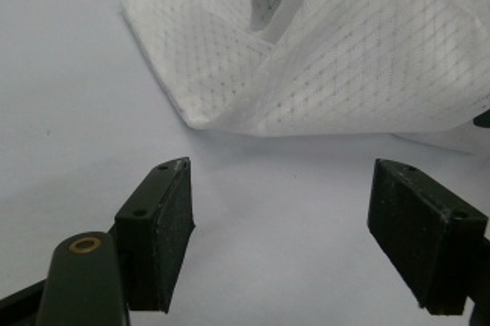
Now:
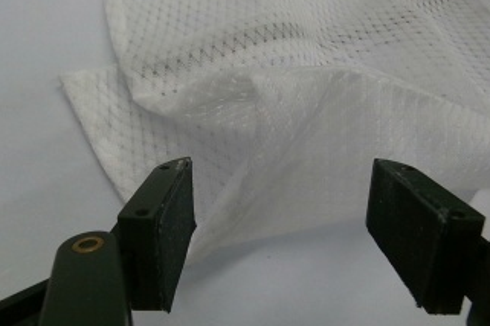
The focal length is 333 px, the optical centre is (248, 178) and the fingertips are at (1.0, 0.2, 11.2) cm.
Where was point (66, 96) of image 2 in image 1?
[127, 20]
